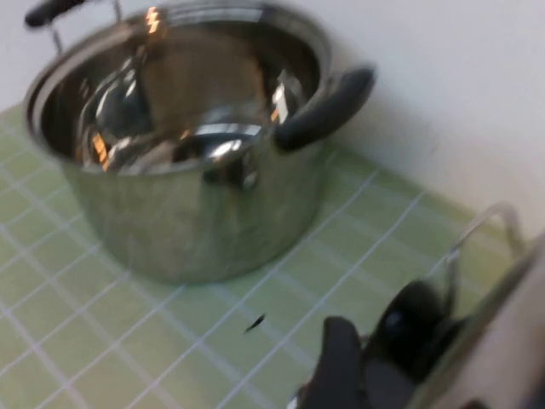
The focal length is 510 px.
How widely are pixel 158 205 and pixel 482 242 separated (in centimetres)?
24.3

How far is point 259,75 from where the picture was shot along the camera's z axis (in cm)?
47.2

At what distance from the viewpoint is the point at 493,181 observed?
404mm

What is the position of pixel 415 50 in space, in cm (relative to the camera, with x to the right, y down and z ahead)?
(10.9, -12.5, 39.3)

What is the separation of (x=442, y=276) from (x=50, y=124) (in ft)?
1.056

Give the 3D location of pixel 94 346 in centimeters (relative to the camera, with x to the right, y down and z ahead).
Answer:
(-12.3, 9.1, 36.3)

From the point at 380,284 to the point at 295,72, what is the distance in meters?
0.189

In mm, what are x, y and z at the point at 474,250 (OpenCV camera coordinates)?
(154, 27, 393)

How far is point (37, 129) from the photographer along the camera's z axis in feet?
1.248

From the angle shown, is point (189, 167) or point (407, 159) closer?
point (189, 167)

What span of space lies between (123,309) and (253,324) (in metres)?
0.097

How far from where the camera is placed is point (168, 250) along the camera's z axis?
0.377 metres

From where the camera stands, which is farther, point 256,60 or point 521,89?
point 256,60

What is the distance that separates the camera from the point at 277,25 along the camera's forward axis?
1.419 ft

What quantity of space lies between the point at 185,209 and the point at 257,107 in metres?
0.177

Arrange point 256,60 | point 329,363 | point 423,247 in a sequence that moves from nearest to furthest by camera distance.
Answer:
point 329,363
point 423,247
point 256,60

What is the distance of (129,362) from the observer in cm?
35.7

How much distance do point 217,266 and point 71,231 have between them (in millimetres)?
144

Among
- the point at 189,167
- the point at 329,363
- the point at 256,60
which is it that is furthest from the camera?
the point at 256,60

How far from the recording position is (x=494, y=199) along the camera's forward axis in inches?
16.17

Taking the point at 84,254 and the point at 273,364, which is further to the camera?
the point at 84,254

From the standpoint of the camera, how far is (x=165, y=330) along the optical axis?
0.371 metres

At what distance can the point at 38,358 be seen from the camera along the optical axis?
1.185 ft
